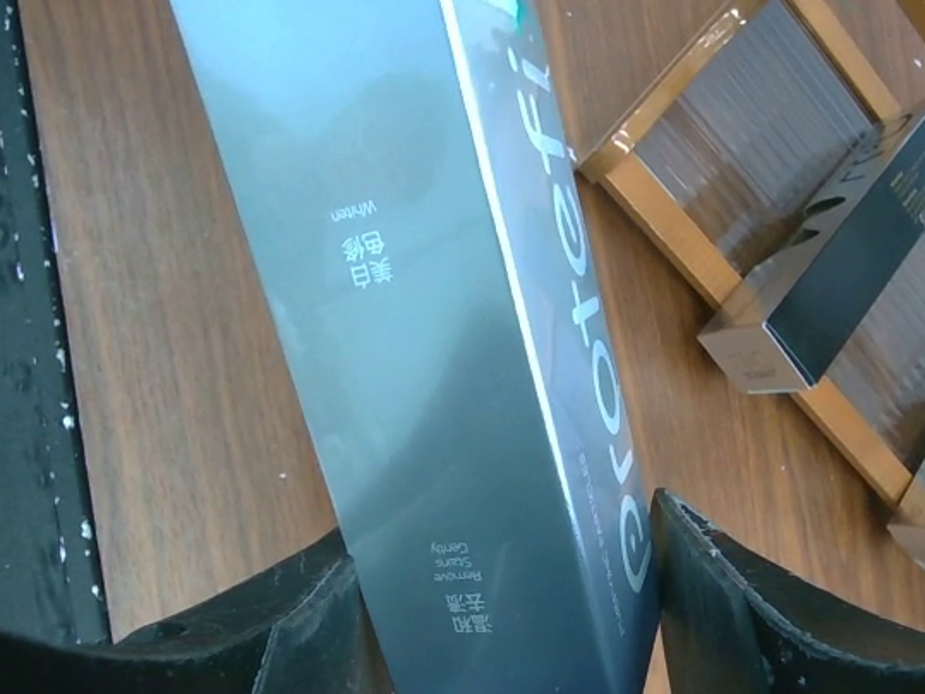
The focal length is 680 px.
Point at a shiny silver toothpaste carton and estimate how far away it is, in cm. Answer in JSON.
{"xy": [781, 330], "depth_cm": 29.6}
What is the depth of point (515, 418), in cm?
8.8
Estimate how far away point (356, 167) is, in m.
0.083
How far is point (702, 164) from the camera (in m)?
0.365
